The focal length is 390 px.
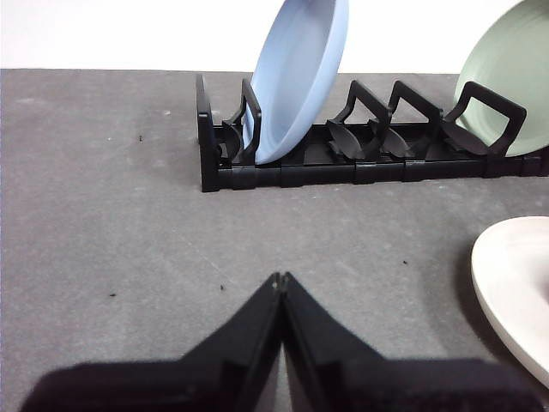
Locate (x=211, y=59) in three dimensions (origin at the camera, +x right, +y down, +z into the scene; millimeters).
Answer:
(-124, -263, 698)

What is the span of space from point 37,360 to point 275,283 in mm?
183

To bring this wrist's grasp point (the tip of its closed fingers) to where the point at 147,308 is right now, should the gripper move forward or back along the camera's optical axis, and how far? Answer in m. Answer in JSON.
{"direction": "forward", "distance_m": 0.125}

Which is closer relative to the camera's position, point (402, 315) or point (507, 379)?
point (507, 379)

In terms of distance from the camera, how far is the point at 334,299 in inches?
10.90

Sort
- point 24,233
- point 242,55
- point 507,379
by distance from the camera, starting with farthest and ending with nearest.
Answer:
point 242,55, point 24,233, point 507,379

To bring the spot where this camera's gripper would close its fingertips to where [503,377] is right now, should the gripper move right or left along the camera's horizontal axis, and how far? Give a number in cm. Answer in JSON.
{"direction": "right", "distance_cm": 3.1}

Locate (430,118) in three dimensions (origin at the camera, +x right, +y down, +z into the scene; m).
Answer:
(0.155, -0.092, 0.407)

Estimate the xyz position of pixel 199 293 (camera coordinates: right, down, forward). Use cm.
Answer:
(-5.7, 6.0, 27.0)

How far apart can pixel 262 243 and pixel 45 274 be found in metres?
0.158

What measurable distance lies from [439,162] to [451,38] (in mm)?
484

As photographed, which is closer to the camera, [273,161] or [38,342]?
[38,342]

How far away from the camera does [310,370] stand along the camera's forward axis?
7.8 cm

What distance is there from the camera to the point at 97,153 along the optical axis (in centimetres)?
42.1

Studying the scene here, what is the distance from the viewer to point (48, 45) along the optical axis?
0.632 metres

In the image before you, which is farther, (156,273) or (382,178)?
(382,178)

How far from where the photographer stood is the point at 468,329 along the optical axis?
0.265m

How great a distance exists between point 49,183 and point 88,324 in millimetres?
183

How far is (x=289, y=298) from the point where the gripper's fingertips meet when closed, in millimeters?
25

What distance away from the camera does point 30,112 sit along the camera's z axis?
49.5 cm

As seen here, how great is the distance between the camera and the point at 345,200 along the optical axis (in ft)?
1.257

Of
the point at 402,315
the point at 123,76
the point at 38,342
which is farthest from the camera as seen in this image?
the point at 123,76

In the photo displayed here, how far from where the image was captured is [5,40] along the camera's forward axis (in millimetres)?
615

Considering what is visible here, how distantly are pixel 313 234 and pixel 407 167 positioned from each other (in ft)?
0.482

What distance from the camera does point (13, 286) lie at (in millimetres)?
264

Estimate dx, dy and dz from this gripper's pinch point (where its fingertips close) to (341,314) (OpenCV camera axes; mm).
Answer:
(42, 47, 134)

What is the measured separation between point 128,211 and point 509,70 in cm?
47.8
